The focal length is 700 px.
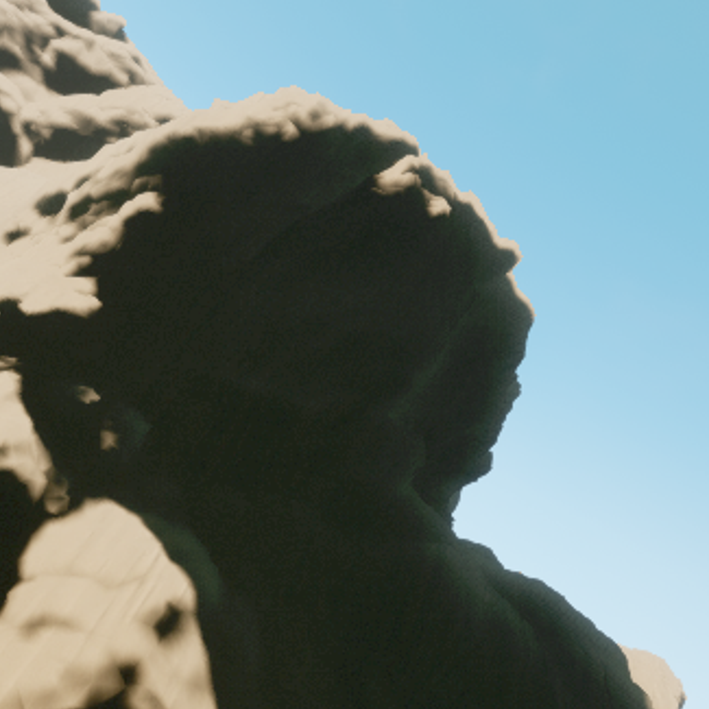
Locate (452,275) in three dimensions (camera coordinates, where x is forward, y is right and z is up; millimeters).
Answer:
(41102, 5710, 4841)

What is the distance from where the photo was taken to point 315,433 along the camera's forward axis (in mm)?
41168

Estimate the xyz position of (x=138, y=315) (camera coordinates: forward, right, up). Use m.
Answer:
(34.10, -10.68, 2.09)

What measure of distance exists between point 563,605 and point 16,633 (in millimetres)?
34733

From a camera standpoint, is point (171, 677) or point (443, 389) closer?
point (171, 677)

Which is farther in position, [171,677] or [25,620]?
[171,677]

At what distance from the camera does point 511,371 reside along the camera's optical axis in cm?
5185

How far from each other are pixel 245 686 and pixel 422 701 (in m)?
12.8

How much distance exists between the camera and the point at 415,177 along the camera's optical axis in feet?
122

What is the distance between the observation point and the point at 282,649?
32.7 metres

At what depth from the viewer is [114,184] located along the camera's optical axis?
34.3 metres

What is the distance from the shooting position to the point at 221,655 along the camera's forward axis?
2874 cm

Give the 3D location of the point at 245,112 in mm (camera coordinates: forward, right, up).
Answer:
(35552, -5870, 13037)

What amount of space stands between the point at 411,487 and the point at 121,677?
23308 mm

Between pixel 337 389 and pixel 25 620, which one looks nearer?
pixel 25 620

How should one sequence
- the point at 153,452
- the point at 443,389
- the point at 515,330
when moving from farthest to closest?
1. the point at 515,330
2. the point at 443,389
3. the point at 153,452

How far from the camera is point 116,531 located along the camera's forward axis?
92.1 ft

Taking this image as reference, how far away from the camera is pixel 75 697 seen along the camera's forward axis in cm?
2378

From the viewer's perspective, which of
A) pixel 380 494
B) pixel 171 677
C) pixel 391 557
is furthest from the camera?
pixel 380 494

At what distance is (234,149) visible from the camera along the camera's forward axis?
3498 cm

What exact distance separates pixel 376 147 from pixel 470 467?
25574 millimetres

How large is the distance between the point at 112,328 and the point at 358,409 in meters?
14.5

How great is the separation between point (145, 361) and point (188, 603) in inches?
455
